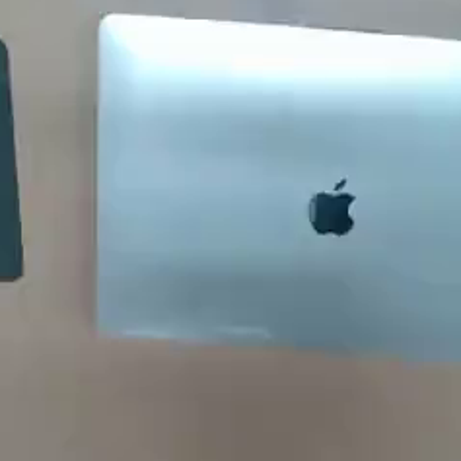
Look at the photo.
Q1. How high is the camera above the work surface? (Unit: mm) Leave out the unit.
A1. 490

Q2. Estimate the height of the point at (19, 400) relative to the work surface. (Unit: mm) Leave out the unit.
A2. 0

